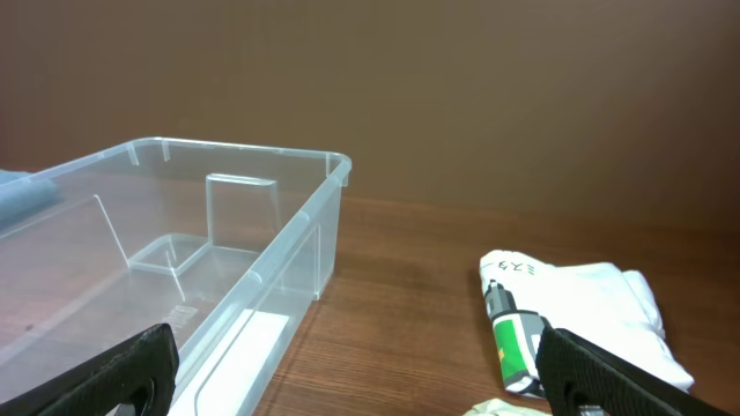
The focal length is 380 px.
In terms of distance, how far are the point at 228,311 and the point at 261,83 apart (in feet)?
1.509

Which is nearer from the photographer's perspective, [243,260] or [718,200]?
[243,260]

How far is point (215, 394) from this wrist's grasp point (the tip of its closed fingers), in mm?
249

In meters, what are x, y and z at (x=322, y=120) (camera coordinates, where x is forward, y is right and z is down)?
(0.582, -0.069, -0.133)

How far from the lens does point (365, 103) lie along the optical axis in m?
0.556

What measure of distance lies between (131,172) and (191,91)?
0.727 ft

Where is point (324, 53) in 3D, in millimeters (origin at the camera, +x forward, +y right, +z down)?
(535, -60, -218)

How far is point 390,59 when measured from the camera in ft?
1.710

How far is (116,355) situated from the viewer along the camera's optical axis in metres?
0.073

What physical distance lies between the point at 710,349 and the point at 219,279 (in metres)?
0.496

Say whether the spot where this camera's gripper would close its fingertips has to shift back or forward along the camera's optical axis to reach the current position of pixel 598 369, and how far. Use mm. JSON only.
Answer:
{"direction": "back", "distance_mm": 22}

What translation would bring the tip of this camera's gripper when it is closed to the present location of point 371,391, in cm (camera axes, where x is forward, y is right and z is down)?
(20.4, 0.4, 11.3)

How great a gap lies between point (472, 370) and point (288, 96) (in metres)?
0.452

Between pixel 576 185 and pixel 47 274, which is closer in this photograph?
pixel 47 274

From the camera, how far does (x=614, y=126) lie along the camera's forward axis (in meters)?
0.503

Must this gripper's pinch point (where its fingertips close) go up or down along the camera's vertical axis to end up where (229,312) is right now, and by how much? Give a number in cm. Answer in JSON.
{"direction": "down", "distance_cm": 2.0}

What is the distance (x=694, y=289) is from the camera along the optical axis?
1.409 feet

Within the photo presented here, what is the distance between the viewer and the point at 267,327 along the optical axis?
1.155ft

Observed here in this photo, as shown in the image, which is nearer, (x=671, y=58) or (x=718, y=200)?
(x=671, y=58)

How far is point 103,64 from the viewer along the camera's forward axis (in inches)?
24.00

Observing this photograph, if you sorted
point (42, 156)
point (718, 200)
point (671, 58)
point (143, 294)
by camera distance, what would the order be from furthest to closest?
point (42, 156) → point (718, 200) → point (671, 58) → point (143, 294)

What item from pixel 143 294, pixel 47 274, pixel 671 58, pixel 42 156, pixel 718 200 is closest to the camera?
pixel 47 274

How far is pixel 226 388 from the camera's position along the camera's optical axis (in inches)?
11.49

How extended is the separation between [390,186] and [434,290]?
0.234 metres

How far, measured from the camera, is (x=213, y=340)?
177mm

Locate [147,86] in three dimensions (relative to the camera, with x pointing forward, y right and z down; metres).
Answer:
(0.612, -0.361, -0.198)

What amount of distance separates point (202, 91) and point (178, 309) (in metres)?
0.370
